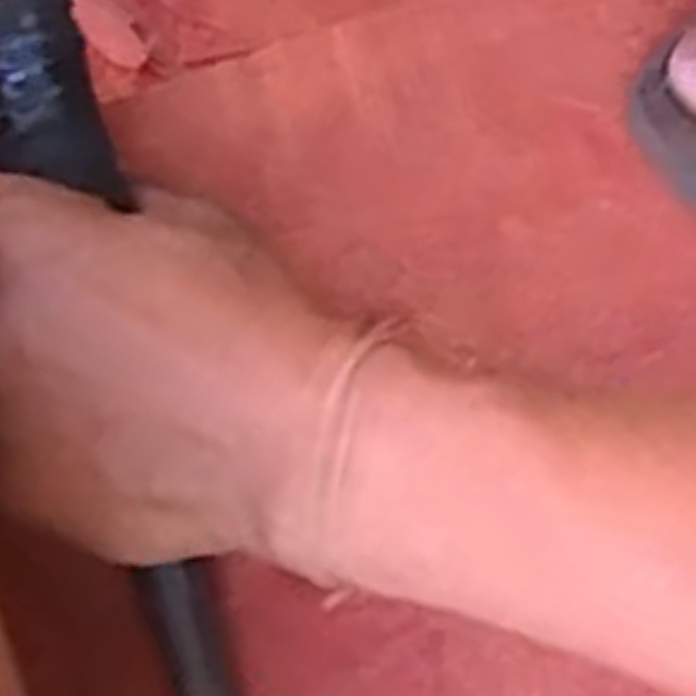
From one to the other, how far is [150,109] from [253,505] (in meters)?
0.162

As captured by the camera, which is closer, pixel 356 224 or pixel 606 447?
pixel 606 447

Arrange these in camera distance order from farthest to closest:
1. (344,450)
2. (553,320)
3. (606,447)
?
(553,320), (344,450), (606,447)

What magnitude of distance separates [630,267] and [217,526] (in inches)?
6.78

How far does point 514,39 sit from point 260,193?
0.335 ft

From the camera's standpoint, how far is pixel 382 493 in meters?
0.295

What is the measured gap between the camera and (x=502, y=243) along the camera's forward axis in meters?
0.423

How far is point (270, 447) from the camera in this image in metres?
0.312

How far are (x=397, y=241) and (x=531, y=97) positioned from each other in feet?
0.228

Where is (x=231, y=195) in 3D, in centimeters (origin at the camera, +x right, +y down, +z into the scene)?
(-3.6, -4.7, 42.0)

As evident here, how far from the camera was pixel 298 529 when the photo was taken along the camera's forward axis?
30.8cm

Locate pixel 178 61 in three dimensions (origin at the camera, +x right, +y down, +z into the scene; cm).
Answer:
(-9.1, -15.4, 72.4)

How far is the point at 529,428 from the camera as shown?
11.21 inches

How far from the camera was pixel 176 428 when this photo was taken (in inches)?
12.55

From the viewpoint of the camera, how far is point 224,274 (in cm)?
33.1

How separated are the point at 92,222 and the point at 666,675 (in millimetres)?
169

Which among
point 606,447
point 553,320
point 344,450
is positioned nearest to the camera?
point 606,447

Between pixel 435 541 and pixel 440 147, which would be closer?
pixel 435 541

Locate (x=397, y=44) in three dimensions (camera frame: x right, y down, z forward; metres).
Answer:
(0.016, -0.100, 0.446)

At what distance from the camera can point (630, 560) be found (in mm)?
270

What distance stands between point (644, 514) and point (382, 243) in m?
0.168

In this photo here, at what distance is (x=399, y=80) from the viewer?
441 mm
